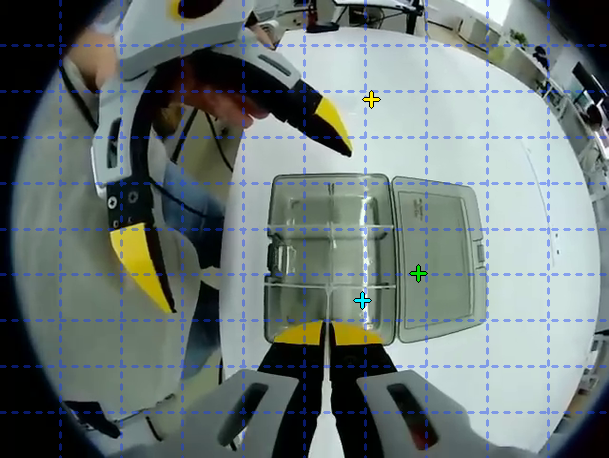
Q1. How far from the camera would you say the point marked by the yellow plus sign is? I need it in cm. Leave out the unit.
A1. 27.6

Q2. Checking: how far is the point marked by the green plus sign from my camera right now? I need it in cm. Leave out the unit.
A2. 19.6

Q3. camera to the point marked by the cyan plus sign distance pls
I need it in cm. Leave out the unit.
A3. 20.2

